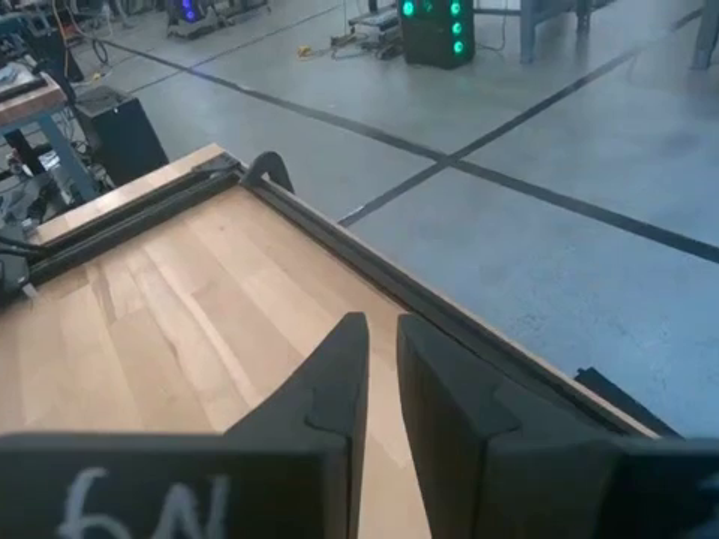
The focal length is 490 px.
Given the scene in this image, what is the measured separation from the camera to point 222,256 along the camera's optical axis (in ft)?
1.899

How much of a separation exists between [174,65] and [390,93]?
2989 millimetres

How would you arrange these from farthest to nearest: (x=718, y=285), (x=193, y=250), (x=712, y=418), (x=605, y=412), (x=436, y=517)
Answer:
(x=718, y=285) → (x=712, y=418) → (x=193, y=250) → (x=605, y=412) → (x=436, y=517)

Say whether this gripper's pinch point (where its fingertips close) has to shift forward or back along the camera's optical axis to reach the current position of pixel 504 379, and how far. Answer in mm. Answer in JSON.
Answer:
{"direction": "back", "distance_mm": 31}

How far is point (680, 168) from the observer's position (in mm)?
1966

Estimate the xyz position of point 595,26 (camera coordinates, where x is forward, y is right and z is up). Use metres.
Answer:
(3.441, 1.625, 1.682)

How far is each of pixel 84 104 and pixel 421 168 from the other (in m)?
1.733

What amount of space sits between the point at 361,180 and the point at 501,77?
132.1cm

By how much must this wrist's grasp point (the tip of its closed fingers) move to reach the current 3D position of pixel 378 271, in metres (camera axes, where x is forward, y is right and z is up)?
(0.371, 0.013, 0.016)

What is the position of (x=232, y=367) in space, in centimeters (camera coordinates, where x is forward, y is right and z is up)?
(43.8, -11.5, -8.9)

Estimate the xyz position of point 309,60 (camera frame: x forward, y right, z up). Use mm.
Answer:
(4172, -435, 1793)

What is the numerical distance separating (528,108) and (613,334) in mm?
1620

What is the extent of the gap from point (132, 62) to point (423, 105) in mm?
3964

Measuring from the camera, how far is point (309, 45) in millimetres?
4444

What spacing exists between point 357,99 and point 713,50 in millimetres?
1971

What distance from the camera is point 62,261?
0.623m

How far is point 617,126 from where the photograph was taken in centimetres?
230.9

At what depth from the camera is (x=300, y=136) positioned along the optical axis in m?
2.935

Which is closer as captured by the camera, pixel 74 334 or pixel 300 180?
pixel 74 334

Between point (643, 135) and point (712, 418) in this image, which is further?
point (643, 135)

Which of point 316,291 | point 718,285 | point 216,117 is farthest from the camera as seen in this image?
point 216,117

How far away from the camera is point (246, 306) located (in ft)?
1.644

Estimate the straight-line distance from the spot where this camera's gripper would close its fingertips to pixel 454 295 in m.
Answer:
1.567

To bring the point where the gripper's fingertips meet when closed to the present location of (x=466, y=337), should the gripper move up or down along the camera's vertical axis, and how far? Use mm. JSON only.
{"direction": "down", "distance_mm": 36}

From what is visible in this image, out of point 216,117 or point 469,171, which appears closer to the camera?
point 469,171

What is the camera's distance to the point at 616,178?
198.3 centimetres

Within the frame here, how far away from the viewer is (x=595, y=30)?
3361 mm
